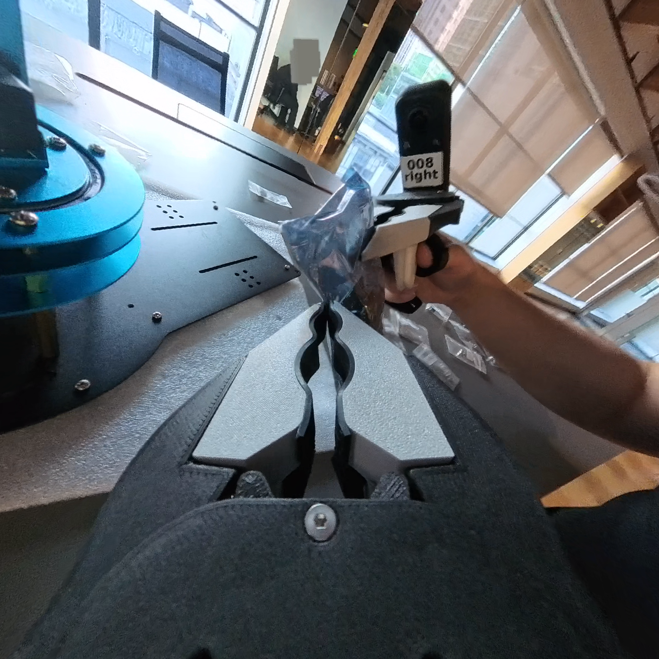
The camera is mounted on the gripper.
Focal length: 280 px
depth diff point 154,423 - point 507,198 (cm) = -456.7
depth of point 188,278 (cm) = 20.6
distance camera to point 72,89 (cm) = 31.1
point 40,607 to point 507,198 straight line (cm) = 603.5
